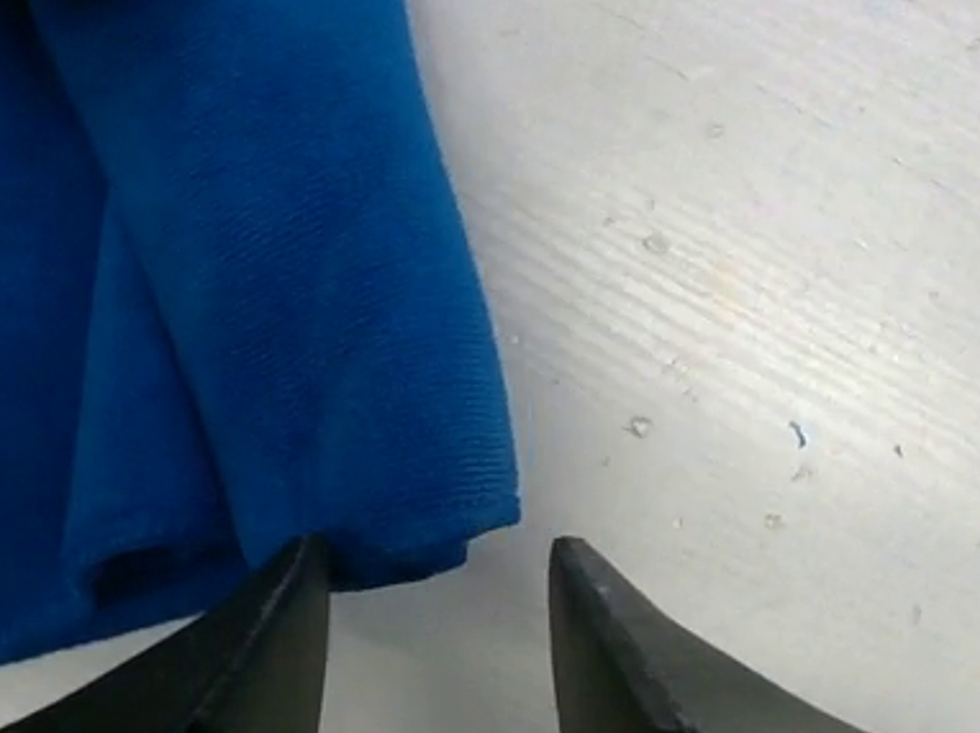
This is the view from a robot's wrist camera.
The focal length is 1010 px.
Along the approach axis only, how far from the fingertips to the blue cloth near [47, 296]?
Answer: Looks like 58 millimetres.
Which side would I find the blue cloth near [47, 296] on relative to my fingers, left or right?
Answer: Left, I think.
